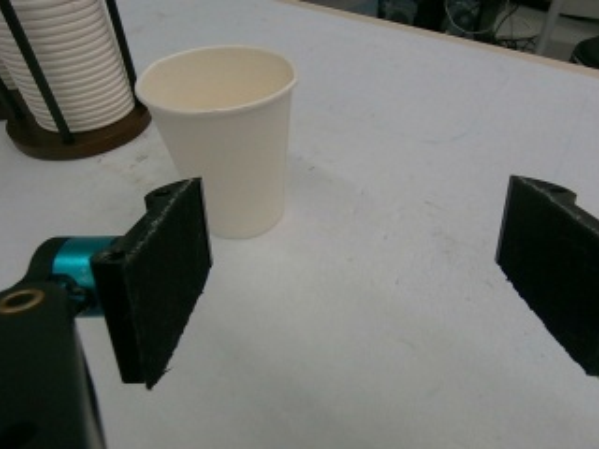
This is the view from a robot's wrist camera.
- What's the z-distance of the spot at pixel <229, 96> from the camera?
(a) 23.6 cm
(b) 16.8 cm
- a
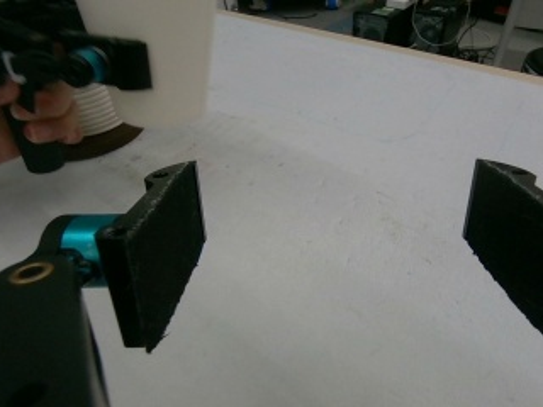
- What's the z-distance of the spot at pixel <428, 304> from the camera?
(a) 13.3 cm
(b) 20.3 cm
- b
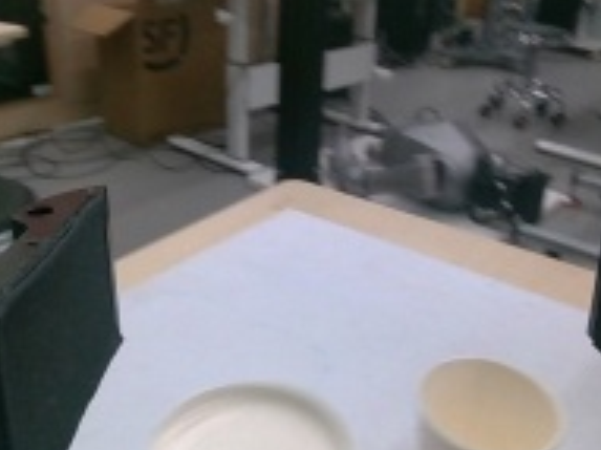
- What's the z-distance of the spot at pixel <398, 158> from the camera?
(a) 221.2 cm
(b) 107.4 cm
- a
